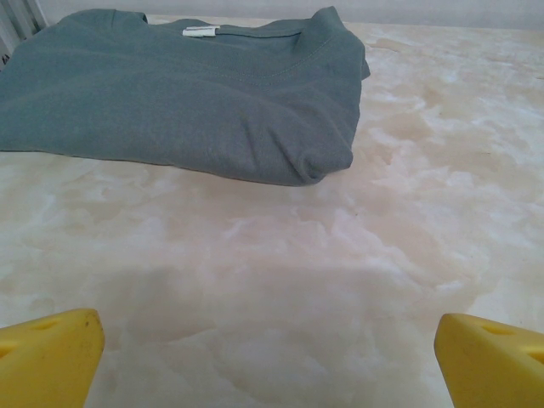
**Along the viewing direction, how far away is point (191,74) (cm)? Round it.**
22

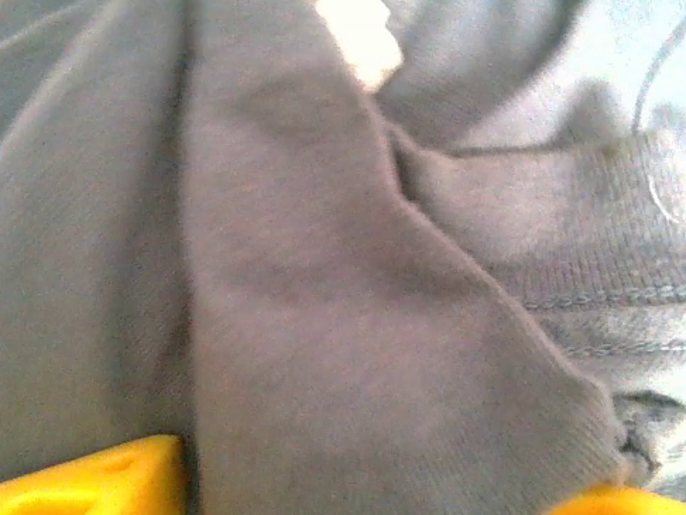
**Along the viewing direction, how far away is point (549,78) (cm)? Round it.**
11

